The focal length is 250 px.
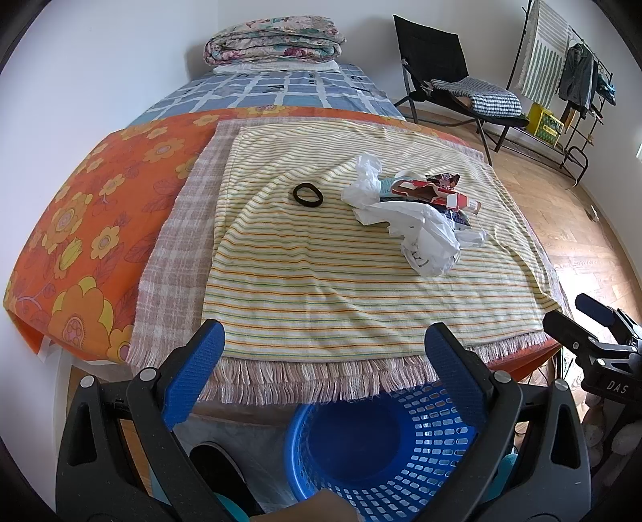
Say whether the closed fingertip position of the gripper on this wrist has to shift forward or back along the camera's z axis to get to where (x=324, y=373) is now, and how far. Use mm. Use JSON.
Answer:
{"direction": "forward", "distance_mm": 72}

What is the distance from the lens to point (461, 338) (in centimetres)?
22.8

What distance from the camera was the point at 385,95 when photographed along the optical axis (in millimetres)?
801

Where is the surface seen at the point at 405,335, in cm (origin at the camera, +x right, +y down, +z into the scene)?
(8.3, 8.1, 22.8)

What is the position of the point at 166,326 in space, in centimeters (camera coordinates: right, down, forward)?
(-16.0, 7.4, 21.0)

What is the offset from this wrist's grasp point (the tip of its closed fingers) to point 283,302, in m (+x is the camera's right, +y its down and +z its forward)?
(-0.037, 0.013, 0.107)

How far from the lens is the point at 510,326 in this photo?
0.24 meters

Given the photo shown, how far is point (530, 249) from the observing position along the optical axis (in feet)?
1.12

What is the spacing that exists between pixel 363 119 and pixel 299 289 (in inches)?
20.22

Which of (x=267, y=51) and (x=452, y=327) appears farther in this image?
(x=267, y=51)

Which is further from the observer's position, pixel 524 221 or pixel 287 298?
pixel 524 221

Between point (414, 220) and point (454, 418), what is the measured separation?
0.30 metres

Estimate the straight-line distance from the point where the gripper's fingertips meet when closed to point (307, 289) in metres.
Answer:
0.12

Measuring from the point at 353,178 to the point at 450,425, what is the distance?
0.41 metres

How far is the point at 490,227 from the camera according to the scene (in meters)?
0.35

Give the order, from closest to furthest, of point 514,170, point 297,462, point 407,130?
point 297,462 → point 407,130 → point 514,170

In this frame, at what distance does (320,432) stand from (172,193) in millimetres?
508

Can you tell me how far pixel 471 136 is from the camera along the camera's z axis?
1.49 m

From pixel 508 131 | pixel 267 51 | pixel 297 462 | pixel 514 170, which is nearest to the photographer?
pixel 297 462

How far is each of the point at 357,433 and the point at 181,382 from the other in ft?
1.53

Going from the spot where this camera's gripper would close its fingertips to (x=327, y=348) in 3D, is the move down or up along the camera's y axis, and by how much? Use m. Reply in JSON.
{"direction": "down", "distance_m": 0.051}

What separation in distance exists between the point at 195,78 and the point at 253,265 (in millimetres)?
1427

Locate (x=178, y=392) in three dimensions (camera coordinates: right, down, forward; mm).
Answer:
(-49, 47, 64)

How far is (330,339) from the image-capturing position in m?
0.22

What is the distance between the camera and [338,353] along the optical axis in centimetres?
21.3

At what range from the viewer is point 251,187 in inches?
13.06

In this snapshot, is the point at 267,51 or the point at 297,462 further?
the point at 267,51
